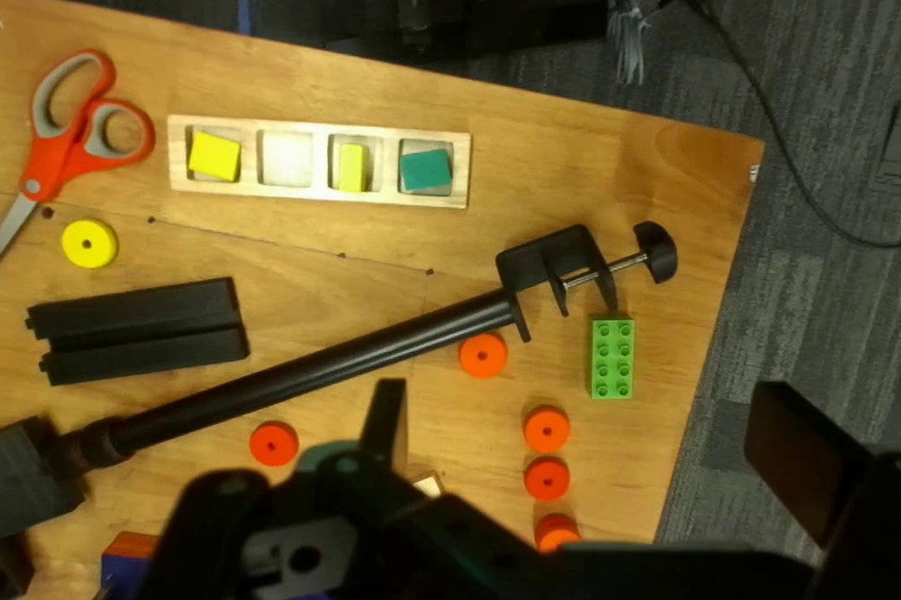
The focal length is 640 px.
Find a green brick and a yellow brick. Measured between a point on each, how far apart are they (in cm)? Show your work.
Green brick: pixel (610, 330), depth ≈ 48.2 cm
Yellow brick: pixel (215, 153), depth ≈ 45.5 cm
Gap in the image plane ≈ 31.4 cm
Depth gap = 48.2 − 45.5 = 2.7 cm
Total distance = √(gap in the image plane² + depth gap²) = √(31.4² + 2.7²) = 31.5 cm
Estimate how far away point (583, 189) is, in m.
0.48
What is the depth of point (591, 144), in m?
0.47
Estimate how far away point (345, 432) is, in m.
0.52
